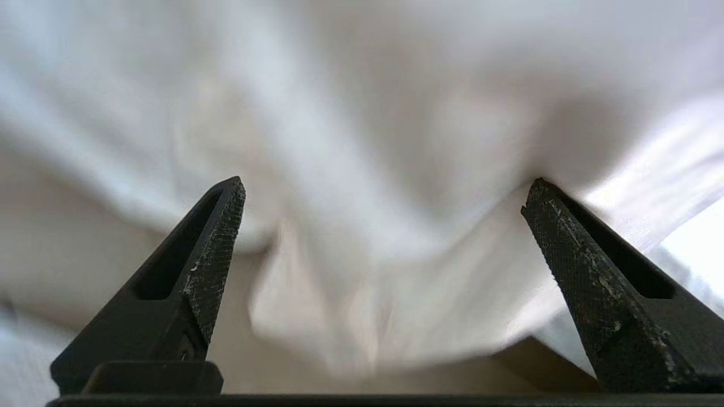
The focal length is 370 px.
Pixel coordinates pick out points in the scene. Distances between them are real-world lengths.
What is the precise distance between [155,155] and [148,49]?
12.6cm

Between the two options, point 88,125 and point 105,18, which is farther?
point 88,125

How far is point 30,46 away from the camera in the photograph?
1.209 feet

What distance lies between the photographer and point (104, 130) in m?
0.418

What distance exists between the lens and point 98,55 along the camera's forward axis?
1.184ft

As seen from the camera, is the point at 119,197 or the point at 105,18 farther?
the point at 119,197

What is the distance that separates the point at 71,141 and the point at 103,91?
113 mm

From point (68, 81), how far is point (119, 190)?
14.2 centimetres

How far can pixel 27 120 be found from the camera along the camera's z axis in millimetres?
451

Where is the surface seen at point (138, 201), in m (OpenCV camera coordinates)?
(-0.295, -0.002, 0.474)

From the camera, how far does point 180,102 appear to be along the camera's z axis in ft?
1.250

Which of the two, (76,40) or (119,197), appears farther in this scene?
(119,197)

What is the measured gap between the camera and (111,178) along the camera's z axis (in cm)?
46.8

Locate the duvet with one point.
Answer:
[362, 142]

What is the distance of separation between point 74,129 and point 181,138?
144 millimetres

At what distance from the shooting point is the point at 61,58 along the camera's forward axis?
0.369 m

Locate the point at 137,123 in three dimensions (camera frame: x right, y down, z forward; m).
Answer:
(-0.253, -0.089, 0.404)

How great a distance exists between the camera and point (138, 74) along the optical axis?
36.8cm
